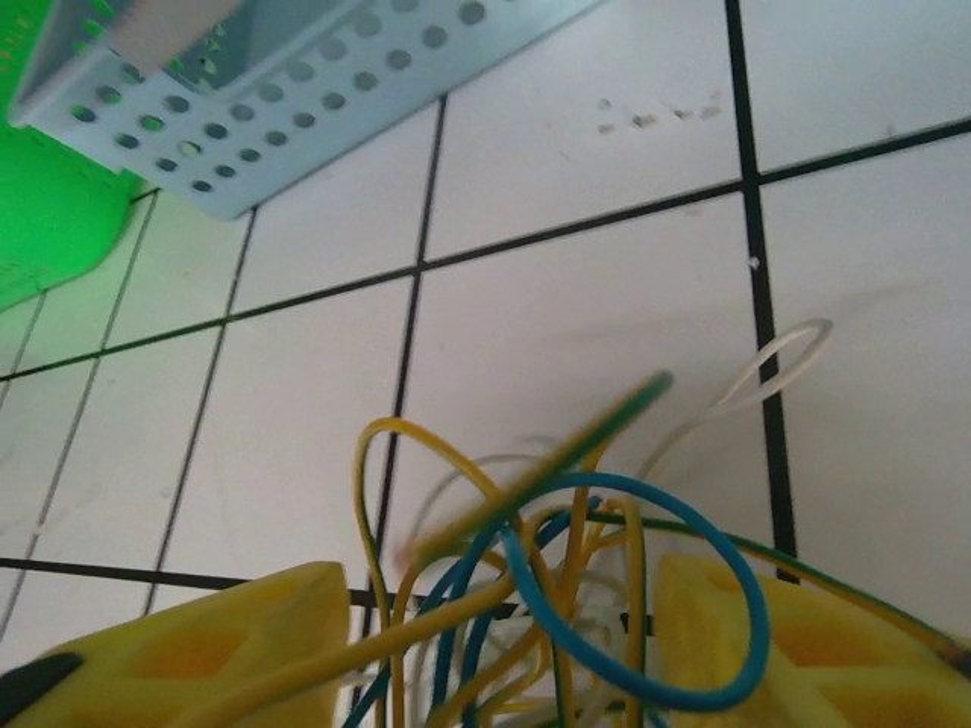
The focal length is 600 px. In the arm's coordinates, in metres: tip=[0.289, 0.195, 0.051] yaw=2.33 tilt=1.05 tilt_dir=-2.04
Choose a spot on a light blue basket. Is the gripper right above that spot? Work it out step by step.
Light blue basket: pixel (292, 82)
Where the gripper would land: (601, 614)
Error right in the image ≈ -0.075 m
Error up in the image ≈ 0.171 m
Image right, in the arm's axes = (cos(yaw), sin(yaw)) = (cos(2.33), sin(2.33)) = (-0.688, 0.725)
Image up, in the arm's axes = (-sin(yaw), cos(yaw)) = (-0.725, -0.688)
Move = error right × image right + error up × image up = -0.075 × (-0.688, 0.725) + 0.171 × (-0.725, -0.688) = (-0.072, -0.172) m
New position = tip + move = (0.289, 0.195) + (-0.072, -0.172) = (0.217, 0.023) m
Distance to move = √((-0.072)² + (-0.172)²) = 0.186 m
Lined up (within 0.02 m)? 0.186 ≥ 0.02, so no
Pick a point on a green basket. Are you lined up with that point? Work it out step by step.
Green basket: pixel (62, 203)
Where the gripper would land: (601, 614)
Error right in the image ≈ -0.246 m
Error up in the image ≈ 0.204 m
Image right, in the arm's axes = (cos(yaw), sin(yaw)) = (cos(2.33), sin(2.33)) = (-0.688, 0.725)
Image up, in the arm's axes = (-sin(yaw), cos(yaw)) = (-0.725, -0.688)
Move = error right × image right + error up × image up = -0.246 × (-0.688, 0.725) + 0.204 × (-0.725, -0.688) = (0.021, -0.319) m
New position = tip + move = (0.289, 0.195) + (0.021, -0.319) = (0.310, -0.124) m
Distance to move = √(0.021² + (-0.319)²) = 0.320 m
Lined up (within 0.02 m)? 0.320 ≥ 0.02, so no
